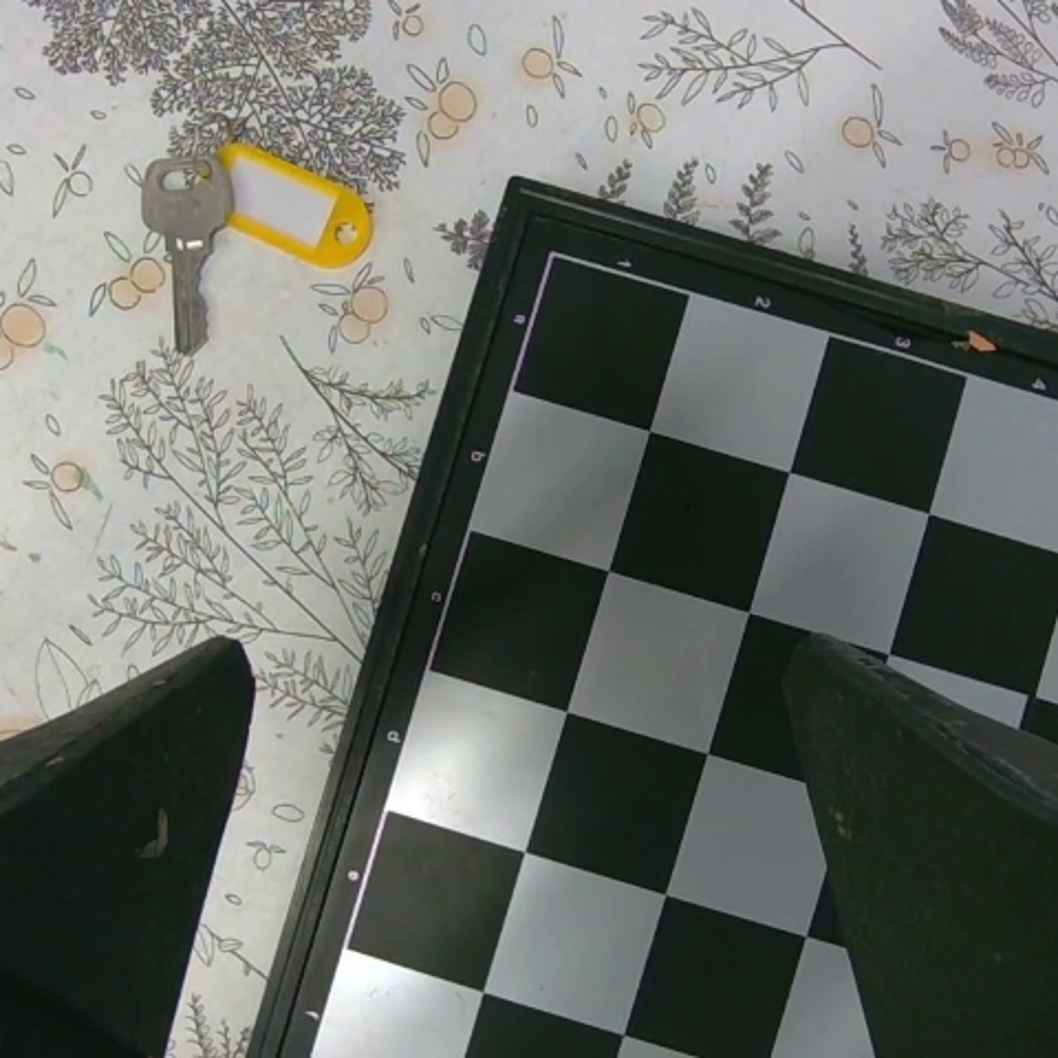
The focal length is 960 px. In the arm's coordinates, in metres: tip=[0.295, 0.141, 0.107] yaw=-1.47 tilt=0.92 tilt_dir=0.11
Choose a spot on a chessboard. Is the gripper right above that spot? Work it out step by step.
Chessboard: pixel (750, 463)
Where the gripper would land: (527, 630)
Error right in the picture ≈ 0.054 m
Error up in the picture ≈ 0.040 m
Picture right, in the arm's axes = (cos(yaw), sin(yaw)) = (cos(-1.47), sin(-1.47)) = (0.101, -0.995)
Picture up, in the arm's axes = (-sin(yaw), cos(yaw)) = (0.995, 0.101)
Move = error right × picture right + error up × picture up = 0.054 × (0.101, -0.995) + 0.040 × (0.995, 0.101) = (0.045, -0.050) m
Target = tip + move = (0.295, 0.141) + (0.045, -0.050) = (0.340, 0.091) m
Length of the move = √(0.045² + (-0.050)²) = 0.067 m
Lined up (within 0.02 m)? 0.067 ≥ 0.02, so no
